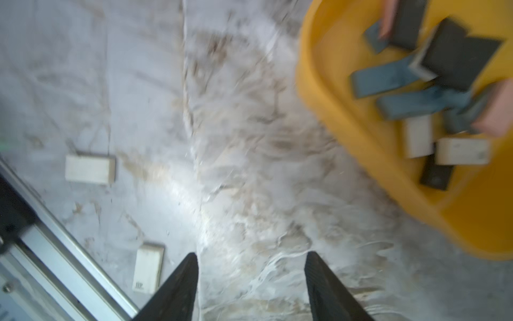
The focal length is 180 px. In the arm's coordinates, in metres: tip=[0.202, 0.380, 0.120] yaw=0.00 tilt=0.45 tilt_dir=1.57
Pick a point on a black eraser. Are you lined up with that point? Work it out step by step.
Black eraser: at (410, 11)
Going straight down, the gripper lands at: (253, 207)
Gap right in the picture ≈ 0.138 m
Gap up in the picture ≈ 0.174 m
Picture right, in the arm's axes = (cos(yaw), sin(yaw)) = (cos(0.00), sin(0.00)) = (1.000, 0.000)
Picture up, in the arm's axes = (-sin(yaw), cos(yaw)) = (0.000, 1.000)
Move = gap right × picture right + gap up × picture up = 0.138 × (1.000, 0.000) + 0.174 × (0.000, 1.000) = (0.138, 0.174) m
New position = tip + move = (0.202, 0.380) + (0.138, 0.174) = (0.340, 0.554) m
Distance to move = √(0.138² + 0.174²) = 0.222 m
Lined up (within 0.02 m)? 0.222 ≥ 0.02, so no
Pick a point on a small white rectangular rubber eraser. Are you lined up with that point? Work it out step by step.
Small white rectangular rubber eraser: at (93, 169)
Going straight down, the gripper lands at: (253, 207)
Gap right in the picture ≈ -0.165 m
Gap up in the picture ≈ 0.039 m
Picture right, in the arm's axes = (cos(yaw), sin(yaw)) = (cos(0.00), sin(0.00)) = (1.000, 0.000)
Picture up, in the arm's axes = (-sin(yaw), cos(yaw)) = (0.000, 1.000)
Move = gap right × picture right + gap up × picture up = -0.165 × (1.000, 0.000) + 0.039 × (0.000, 1.000) = (-0.165, 0.039) m
New position = tip + move = (0.202, 0.380) + (-0.165, 0.039) = (0.037, 0.419) m
Distance to move = √((-0.165)² + 0.039²) = 0.170 m
Lined up (within 0.02 m)? 0.170 ≥ 0.02, so no
